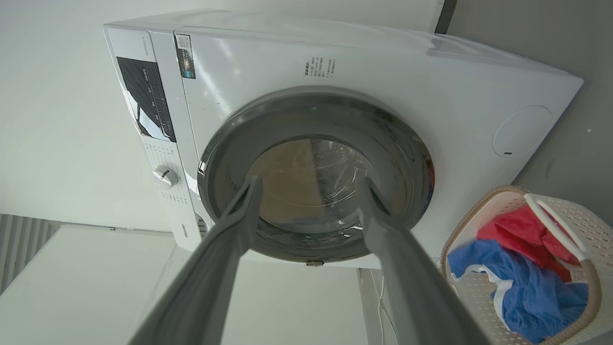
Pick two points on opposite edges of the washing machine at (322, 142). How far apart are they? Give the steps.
Real span ~ 81.6 cm
Opposite edges: (134, 125), (527, 161)
Span in pixels = sqrt((527 - 134)**2 + (161 - 125)**2) = 395 px
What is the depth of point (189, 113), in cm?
42.7
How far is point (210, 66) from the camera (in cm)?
37.4
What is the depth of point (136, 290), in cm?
111.6
